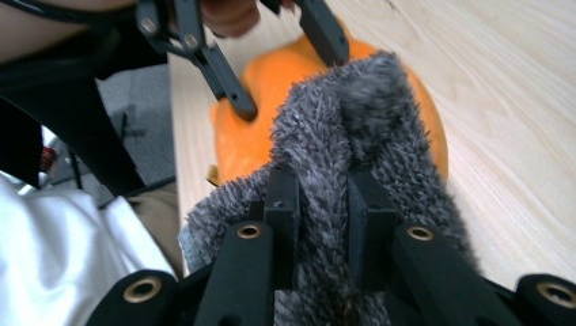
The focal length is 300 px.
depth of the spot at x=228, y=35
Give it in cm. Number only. 22.3
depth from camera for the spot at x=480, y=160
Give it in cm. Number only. 20.4
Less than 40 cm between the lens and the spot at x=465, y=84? yes
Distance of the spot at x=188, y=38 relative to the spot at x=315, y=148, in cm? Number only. 9.8
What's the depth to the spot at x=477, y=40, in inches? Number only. 10.8
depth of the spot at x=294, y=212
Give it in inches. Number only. 2.7
